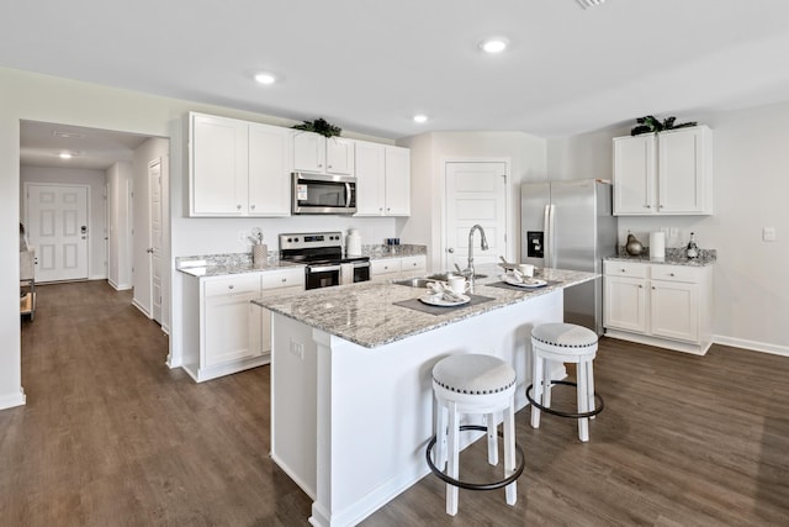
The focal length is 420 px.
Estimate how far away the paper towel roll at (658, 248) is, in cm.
437.5
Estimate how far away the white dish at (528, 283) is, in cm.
263.5
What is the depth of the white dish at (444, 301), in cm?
209.4
